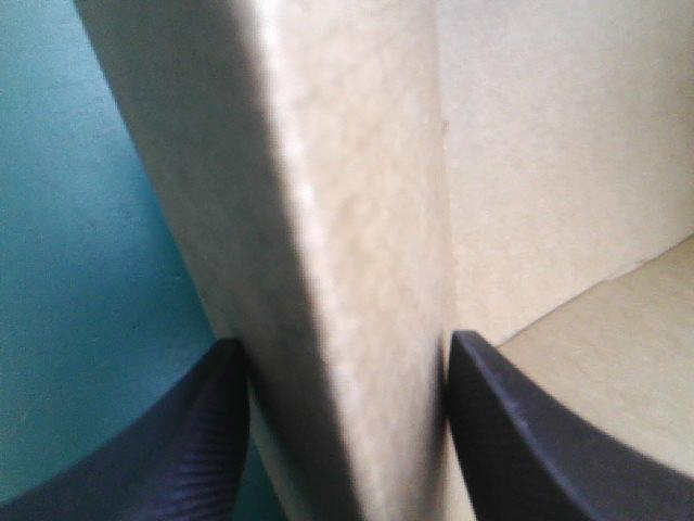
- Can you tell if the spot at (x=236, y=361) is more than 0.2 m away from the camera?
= No.
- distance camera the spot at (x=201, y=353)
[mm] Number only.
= 254
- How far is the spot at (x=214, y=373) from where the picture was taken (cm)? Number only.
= 9.8
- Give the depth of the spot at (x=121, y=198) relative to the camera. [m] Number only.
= 0.243
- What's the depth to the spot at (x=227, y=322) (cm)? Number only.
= 11.3
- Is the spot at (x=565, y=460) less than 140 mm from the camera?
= Yes.
